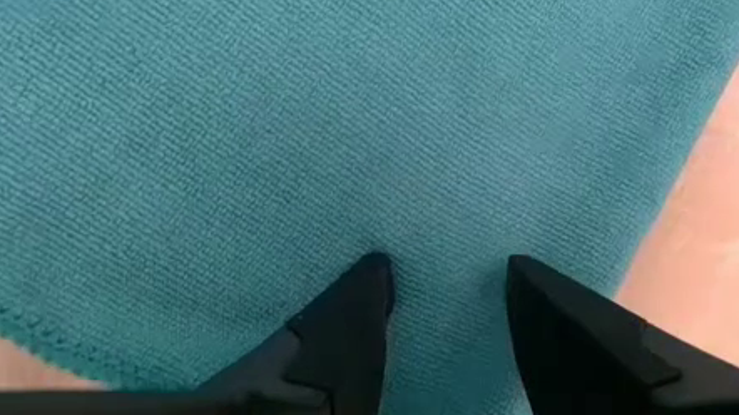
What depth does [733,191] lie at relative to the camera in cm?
12.6

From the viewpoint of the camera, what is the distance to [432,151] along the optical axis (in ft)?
0.364

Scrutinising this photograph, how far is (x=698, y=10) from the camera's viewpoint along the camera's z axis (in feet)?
0.388

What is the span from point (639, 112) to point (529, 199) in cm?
3.3

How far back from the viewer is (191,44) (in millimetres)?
102

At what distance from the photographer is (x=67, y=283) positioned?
101mm

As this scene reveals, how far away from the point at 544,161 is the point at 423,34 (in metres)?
0.037

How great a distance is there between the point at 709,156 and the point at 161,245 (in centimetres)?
12.4

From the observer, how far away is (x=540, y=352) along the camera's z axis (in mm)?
86

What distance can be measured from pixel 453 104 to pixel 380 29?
21 millimetres

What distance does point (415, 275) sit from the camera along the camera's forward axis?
0.367 ft

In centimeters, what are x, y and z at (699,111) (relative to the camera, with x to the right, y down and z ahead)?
(7.7, -2.2, 12.0)

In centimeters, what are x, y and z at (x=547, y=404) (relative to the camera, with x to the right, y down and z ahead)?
(2.8, 3.1, 8.5)

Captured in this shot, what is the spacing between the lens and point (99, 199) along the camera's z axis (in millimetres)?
101

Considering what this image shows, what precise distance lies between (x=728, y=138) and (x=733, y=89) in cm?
1.2

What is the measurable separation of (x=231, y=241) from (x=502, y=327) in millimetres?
59

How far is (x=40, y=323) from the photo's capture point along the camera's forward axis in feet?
0.331

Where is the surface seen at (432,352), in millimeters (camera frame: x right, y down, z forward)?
(13, 30, 113)
